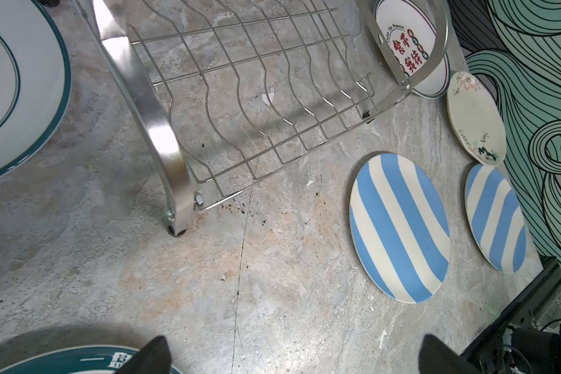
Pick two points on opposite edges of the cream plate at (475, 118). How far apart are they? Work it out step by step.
Actual size: about 19.7 cm
Opposite edges: (458, 72), (492, 166)
Size in the image = sqrt((492 - 458)^2 + (166 - 72)^2) = 100 px
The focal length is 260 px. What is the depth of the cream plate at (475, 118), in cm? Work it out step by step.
Depth = focal length * actual size / size in the image = 260 * 19.7 / 100 = 51.2 cm
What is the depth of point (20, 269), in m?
0.188
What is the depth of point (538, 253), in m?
0.627
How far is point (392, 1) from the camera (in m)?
0.487
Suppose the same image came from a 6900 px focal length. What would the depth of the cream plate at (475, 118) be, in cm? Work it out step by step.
Depth = focal length * actual size / size in the image = 6900 * 19.7 / 100 = 1359.3 cm
